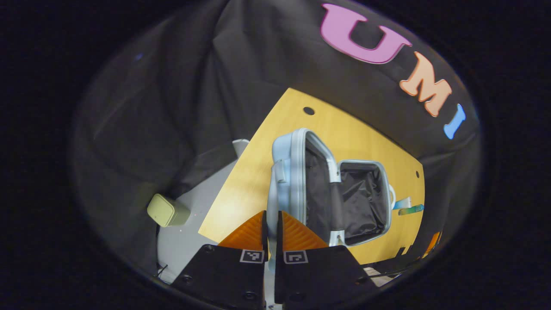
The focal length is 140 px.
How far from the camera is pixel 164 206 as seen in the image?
1.988 ft

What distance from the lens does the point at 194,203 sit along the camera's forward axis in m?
0.884

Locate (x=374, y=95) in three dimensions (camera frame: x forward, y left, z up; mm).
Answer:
(423, -430, 309)

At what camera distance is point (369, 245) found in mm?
319

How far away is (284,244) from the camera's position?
0.077 m

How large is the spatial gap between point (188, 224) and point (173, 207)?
0.990 ft

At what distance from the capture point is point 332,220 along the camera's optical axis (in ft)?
0.939

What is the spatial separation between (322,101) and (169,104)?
27.90 inches

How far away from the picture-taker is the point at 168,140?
49.8 cm

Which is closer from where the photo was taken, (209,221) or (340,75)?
(209,221)

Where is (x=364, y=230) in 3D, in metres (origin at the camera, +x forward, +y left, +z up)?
(0.327, -0.297, -0.273)

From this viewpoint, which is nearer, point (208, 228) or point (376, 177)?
point (208, 228)

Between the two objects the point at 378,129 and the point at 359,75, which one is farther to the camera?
the point at 378,129

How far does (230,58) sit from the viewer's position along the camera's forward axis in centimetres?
46.1

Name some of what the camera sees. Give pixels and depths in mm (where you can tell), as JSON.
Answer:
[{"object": "pale blue suitcase", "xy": [301, 180]}, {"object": "wooden table", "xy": [241, 189], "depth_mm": 365}]

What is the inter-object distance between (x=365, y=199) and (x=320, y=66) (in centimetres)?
60.6

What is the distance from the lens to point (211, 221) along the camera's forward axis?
30.4 cm

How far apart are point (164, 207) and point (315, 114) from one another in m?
1.045
